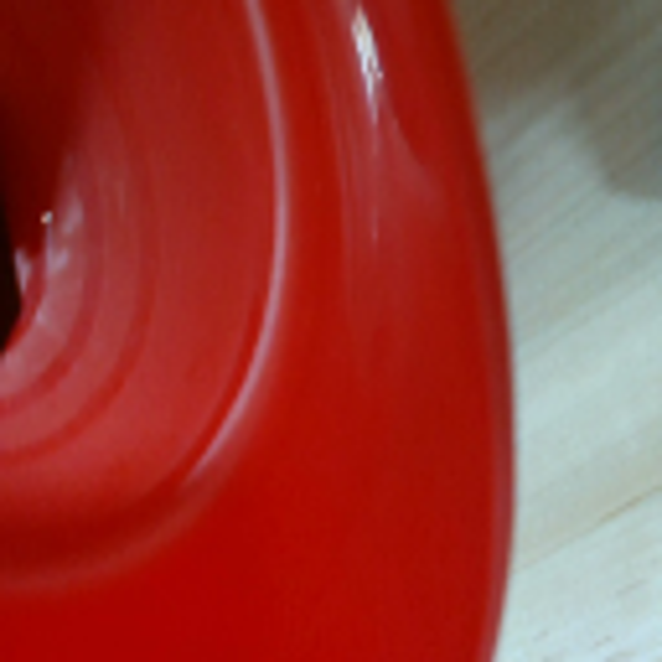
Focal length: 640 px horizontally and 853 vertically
<question>How much is the distance from the surface at [530, 566] to the surface at [623, 224]? No need to be exact.</question>
<answer>Somewhere around 2 inches.</answer>
<question>how far is it the surface at [633, 431] to the surface at [618, 250]
No need to be exact.</question>
<answer>approx 1 inch</answer>
<question>Depth-wise, which is further back, the surface at [540, 74] or the surface at [633, 431]?</question>
<answer>The surface at [633, 431], I'd say.</answer>
<question>What's the range from the camera to the surface at [623, 224]? No need to be exact.</question>
<answer>Roughly 3 inches.</answer>
<question>What's the camera's distance to the surface at [602, 328]? No need to be exact.</question>
<answer>The surface at [602, 328] sits about 4 inches away.</answer>
<question>Give the depth of the surface at [530, 566] relative to the camera. No need to be exact.</question>
<answer>4 inches or so.</answer>
<question>How far away does the surface at [628, 28] sit from the point where this was shot? No need to be exact.</question>
<answer>Maybe 3 inches.</answer>
<question>From the camera, how far is the surface at [618, 250]? No need to be exact.</question>
<answer>The camera is 3 inches from the surface at [618, 250].</answer>
